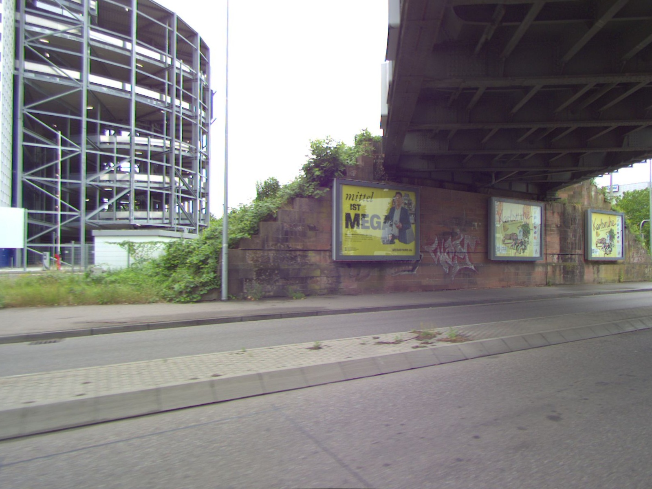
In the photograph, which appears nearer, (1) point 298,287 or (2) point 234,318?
(2) point 234,318

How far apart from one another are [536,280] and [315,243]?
42.2 ft

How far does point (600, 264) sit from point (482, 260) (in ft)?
34.2

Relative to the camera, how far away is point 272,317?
9861 mm

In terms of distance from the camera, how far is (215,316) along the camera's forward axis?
9506 millimetres

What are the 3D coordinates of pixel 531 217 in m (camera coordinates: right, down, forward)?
(10.32, -1.31, 19.82)

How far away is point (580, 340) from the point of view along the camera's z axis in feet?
22.6

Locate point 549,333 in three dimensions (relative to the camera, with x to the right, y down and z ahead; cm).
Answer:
(389, 149, 685)

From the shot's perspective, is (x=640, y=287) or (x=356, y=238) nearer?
(x=356, y=238)

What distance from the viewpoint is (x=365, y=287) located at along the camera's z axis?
15.0m

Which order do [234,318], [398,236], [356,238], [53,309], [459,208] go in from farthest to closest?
[459,208] > [398,236] > [356,238] > [53,309] > [234,318]

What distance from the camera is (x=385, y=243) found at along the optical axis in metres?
15.3

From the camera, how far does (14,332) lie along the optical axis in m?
7.86

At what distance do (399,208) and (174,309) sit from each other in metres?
9.03

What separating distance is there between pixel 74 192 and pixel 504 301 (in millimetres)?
47691

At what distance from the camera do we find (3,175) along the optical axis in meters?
34.9

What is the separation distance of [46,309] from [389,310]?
29.4 ft

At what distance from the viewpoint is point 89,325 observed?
8.47m

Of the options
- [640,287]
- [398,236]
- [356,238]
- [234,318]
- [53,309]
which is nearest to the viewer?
[234,318]

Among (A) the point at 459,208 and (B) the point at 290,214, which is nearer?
(B) the point at 290,214

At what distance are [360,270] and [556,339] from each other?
8594mm

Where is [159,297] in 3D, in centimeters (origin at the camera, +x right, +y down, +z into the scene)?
(-494, 152, 1208)

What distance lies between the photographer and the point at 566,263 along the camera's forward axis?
849 inches
